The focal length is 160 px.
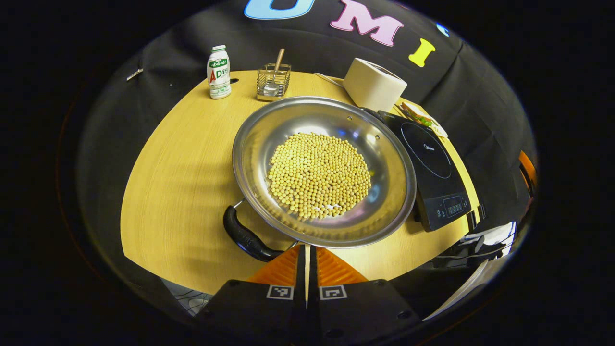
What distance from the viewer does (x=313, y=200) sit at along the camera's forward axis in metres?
0.212

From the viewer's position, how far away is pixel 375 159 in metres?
0.262

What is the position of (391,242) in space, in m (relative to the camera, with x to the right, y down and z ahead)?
(0.148, 0.133, 0.216)

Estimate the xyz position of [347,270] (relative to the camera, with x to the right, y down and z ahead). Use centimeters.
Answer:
(2.9, 7.7, 8.9)

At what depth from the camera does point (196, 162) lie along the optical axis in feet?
0.725

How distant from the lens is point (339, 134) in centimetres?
28.3

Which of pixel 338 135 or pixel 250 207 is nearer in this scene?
pixel 250 207

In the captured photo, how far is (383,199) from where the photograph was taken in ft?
0.713

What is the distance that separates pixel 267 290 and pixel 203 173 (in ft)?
0.747

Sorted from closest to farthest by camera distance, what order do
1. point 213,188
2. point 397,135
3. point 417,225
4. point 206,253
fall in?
point 206,253, point 213,188, point 417,225, point 397,135

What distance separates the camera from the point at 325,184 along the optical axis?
9.04 inches

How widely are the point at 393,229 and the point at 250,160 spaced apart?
0.680ft

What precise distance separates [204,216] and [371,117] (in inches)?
13.48

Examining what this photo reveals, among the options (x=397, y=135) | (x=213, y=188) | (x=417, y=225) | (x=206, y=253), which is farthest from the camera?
(x=397, y=135)

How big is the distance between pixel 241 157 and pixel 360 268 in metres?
0.242

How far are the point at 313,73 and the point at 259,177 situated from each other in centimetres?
64.0

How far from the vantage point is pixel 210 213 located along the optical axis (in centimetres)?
18.4

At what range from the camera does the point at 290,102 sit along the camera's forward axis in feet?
0.750

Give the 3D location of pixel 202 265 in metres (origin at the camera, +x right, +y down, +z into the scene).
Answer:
(-0.142, 0.139, 0.139)

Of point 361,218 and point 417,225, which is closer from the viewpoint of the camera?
point 361,218

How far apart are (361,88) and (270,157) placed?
0.391 meters

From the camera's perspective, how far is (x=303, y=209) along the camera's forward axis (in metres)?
0.202

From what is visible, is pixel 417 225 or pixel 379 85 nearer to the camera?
pixel 417 225
